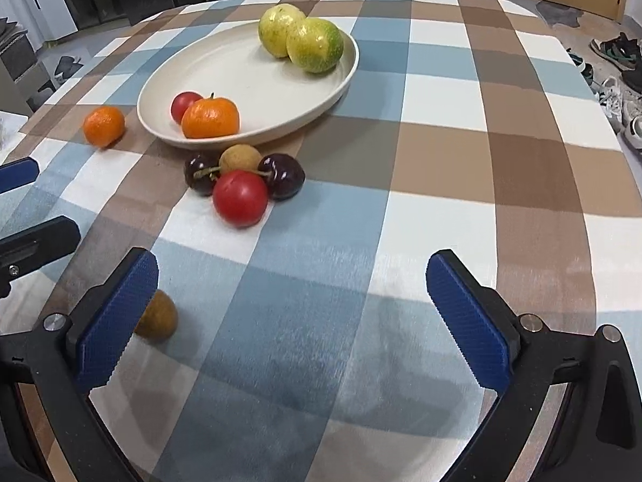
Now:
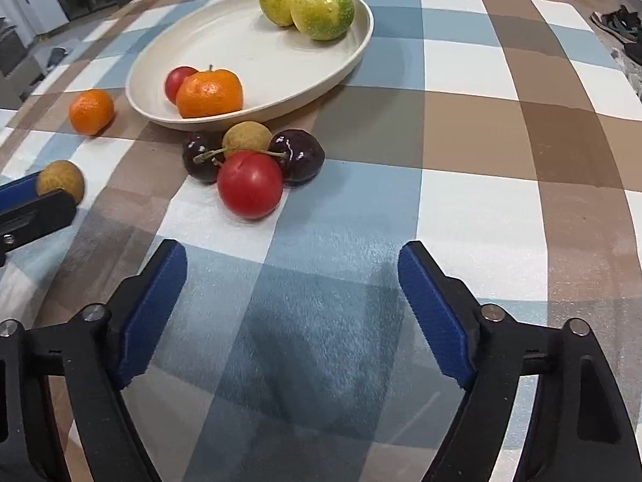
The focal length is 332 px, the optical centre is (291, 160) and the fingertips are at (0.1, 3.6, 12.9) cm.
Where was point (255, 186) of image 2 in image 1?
[243, 200]
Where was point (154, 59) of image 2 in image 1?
[162, 82]
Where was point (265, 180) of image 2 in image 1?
[253, 196]
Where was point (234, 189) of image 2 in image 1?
[226, 201]
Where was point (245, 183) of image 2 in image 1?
[235, 197]
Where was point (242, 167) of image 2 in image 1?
[234, 183]
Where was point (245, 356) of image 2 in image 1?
[226, 342]
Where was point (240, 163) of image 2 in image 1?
[232, 179]
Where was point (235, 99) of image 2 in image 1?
[233, 125]
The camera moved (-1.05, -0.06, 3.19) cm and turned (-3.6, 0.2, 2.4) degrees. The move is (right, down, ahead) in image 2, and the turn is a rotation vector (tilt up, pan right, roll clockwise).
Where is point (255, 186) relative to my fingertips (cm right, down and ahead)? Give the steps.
Match in image 1: (243, 200)
Lens distortion: small
With the camera's turn undone = (243, 200) rotated by (3.6, -0.2, -2.4) degrees = (243, 181)
Disparity in x = 243 - 255 = -12 px
Pixels from centre = 243 - 291 = -48 px
Depth = (focal length * move right - pixels from centre * move ahead) / disparity = (332 * (-1.05) - (-48) * 3.19) / (-12) = (-348.6 - (-153.12)) / (-12) = -195.48 / (-12) = 16.3 cm
Right of the camera = (x - centre x) * depth / focal length = (255 - 291) * 16.3 / 332 = -1.8 cm
Down from the camera = (y - centre y) * depth / focal length = (186 - 160) * 16.3 / 332 = 1.3 cm
From the fingertips = (right, down, depth) - fingertips = (-1.8, 1.3, 16.3) - (0.1, 3.6, 12.9) = (-1.9, -2.3, 3.4) cm
Would the fingertips close on that exact spot? no
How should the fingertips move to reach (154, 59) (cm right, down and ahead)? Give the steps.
Match in image 1: (162, 82)
Lens distortion: too large to triangulate
Depth by eye ~ 29.7 cm
Right of the camera ~ -13.6 cm
Down from the camera ~ -10.0 cm
From the fingertips = (right, down, depth) - fingertips = (-13.6, -10.0, 29.7) - (0.1, 3.6, 12.9) = (-13.7, -13.6, 16.8) cm
Would the fingertips close on that exact spot? no
